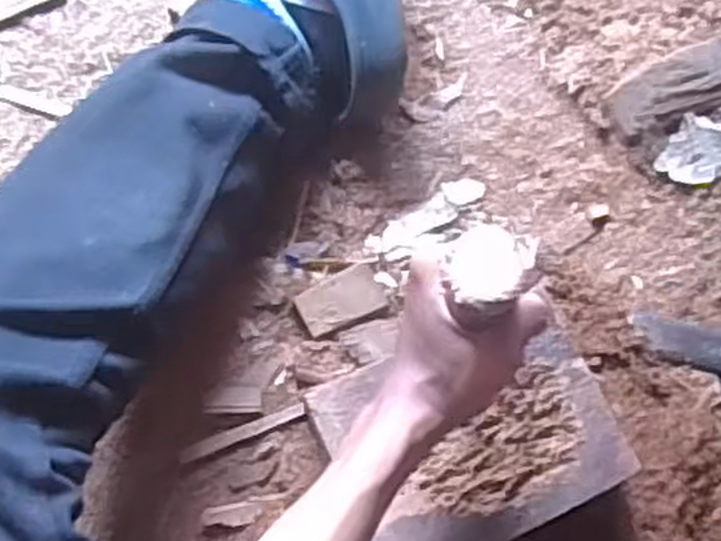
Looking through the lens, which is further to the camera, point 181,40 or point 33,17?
point 33,17

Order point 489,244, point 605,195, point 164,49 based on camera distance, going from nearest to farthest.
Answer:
point 489,244 < point 164,49 < point 605,195

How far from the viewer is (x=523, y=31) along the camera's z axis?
2.421ft

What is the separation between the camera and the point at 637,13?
2.356 feet

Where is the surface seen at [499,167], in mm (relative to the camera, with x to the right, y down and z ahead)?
(105, -78, 713)

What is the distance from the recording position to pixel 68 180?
55.2 centimetres

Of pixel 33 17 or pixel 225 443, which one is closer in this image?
pixel 225 443

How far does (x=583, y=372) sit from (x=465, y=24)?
0.296 m

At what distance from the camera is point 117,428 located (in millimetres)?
642

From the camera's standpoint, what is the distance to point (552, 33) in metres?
0.733

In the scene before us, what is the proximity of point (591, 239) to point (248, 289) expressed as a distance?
0.830ft

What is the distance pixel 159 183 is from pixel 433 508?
0.867 feet

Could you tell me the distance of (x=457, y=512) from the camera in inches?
23.31

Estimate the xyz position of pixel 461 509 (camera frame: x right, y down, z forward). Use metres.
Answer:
(0.065, 0.153, 0.593)

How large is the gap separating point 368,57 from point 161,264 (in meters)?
0.219

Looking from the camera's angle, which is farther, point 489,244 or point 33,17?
point 33,17

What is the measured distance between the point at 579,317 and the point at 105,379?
341 millimetres

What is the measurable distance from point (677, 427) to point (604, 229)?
15.0 cm

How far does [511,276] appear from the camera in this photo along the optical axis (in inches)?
17.19

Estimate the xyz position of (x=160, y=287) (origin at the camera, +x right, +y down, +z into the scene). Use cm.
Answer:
(-11.6, 1.0, 54.0)

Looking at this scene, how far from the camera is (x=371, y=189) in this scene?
27.74 inches

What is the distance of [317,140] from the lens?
0.686m

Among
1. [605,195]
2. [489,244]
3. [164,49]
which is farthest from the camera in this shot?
[605,195]
